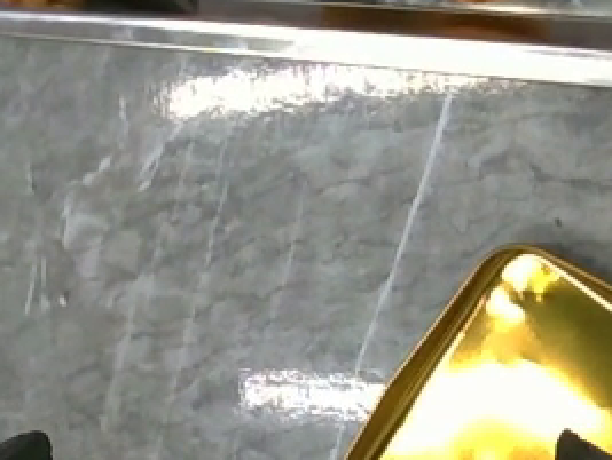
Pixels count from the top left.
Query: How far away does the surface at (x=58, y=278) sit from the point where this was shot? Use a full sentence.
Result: The distance between the camera and the surface at (x=58, y=278) comes out to 40 cm.
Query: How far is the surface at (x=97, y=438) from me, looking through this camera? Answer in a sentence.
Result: The camera sees the surface at (x=97, y=438) at a depth of 40 cm.
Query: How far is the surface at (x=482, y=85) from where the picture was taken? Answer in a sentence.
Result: From the viewpoint of this photo, the surface at (x=482, y=85) is 30 cm away.
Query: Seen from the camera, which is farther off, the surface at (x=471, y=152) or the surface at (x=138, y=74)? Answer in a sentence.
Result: Of the surface at (x=471, y=152) and the surface at (x=138, y=74), the camera is farther from the surface at (x=138, y=74).
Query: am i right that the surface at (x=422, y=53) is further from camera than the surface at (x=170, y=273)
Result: no
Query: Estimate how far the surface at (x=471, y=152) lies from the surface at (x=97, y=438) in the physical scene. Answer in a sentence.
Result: Between the surface at (x=97, y=438) and the surface at (x=471, y=152), the distance is 21 cm.
